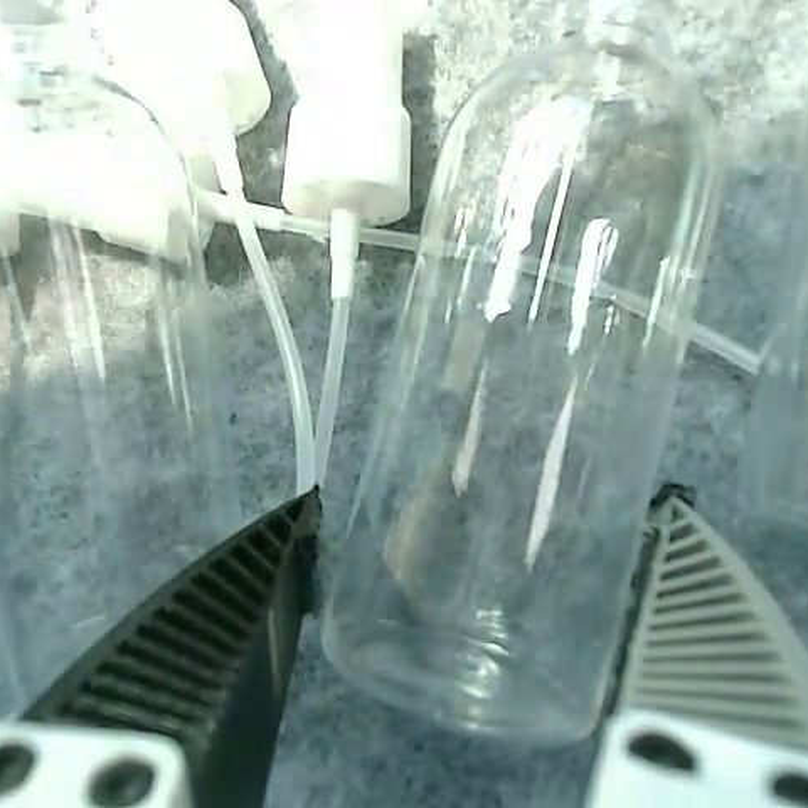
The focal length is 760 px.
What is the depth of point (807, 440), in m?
0.126
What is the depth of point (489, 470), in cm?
13.2
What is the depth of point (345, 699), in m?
0.140
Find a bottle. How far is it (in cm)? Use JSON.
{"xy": [478, 593], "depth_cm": 12.8}
